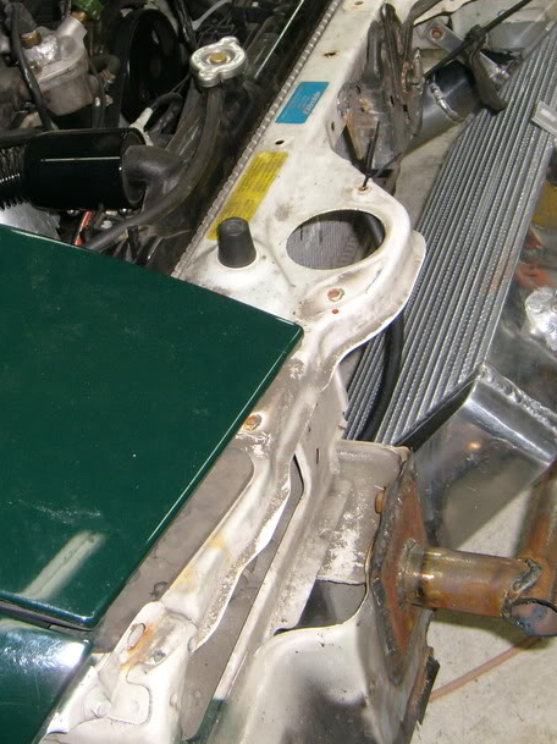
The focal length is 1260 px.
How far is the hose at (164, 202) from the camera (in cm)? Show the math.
Endpoints: (221, 89), (94, 251)
Real size ≈ 18.6 cm
Apparent size = sqrt((221 - 94)^2 + (251 - 89)^2) = 206 px
Distance = focal length * real size / apparent size = 1260 * 18.6 / 206 = 113.8 cm
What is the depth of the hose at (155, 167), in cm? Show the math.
Endpoints: (122, 166), (181, 166)
Real size ≈ 5.6 cm
Apparent size = 181 - 122 = 59 px
Distance = focal length * real size / apparent size = 1260 * 5.6 / 59 = 119.6 cm
